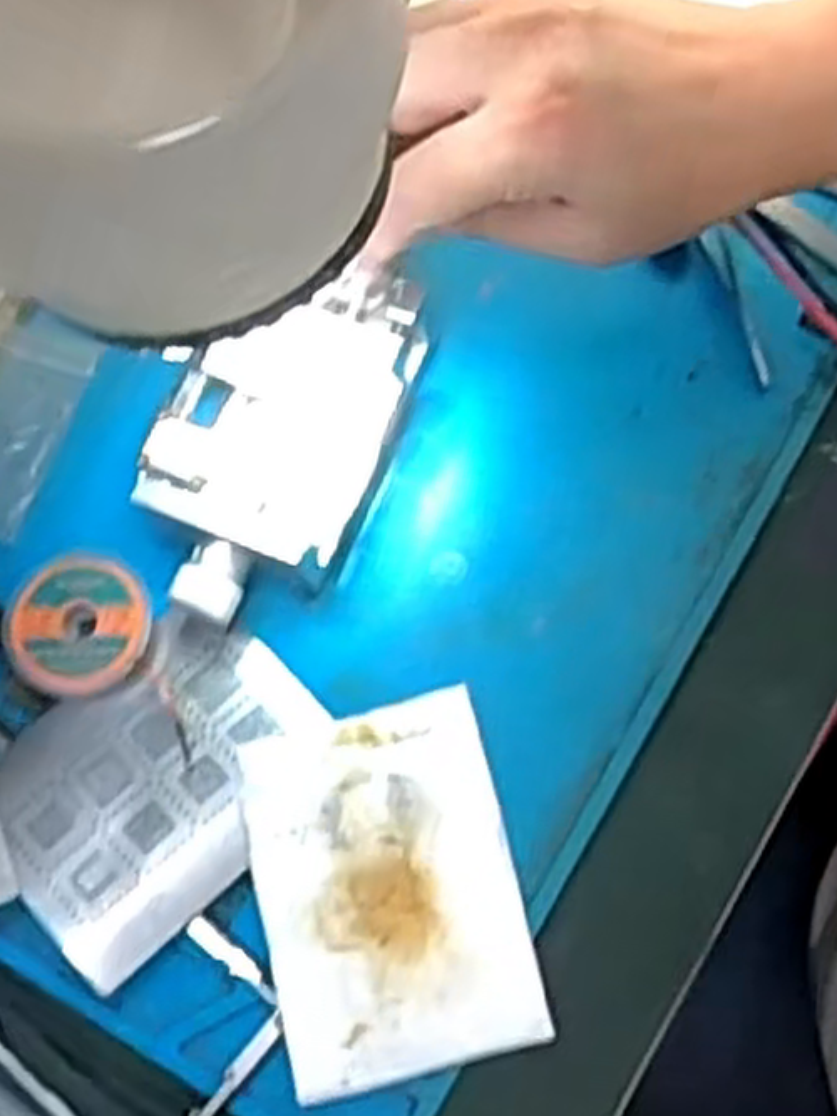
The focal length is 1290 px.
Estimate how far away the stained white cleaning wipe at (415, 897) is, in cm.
37.3
